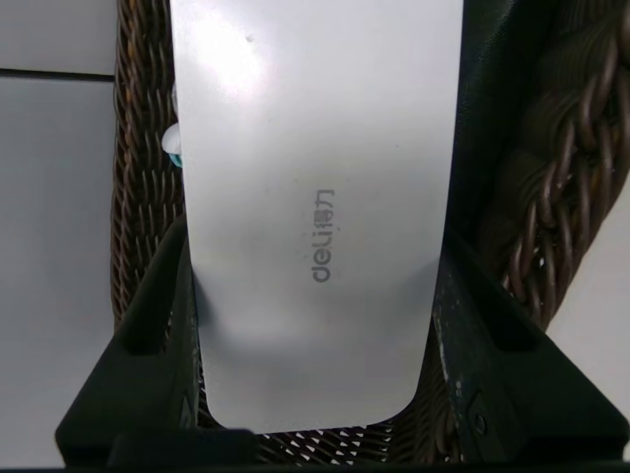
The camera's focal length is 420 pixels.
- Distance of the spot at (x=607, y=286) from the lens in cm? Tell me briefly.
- The camera is 20.3 cm from the spot at (x=607, y=286).
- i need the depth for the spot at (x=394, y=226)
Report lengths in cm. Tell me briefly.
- Its depth is about 11.0 cm.
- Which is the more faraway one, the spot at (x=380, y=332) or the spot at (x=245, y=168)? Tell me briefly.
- My answer is the spot at (x=380, y=332).
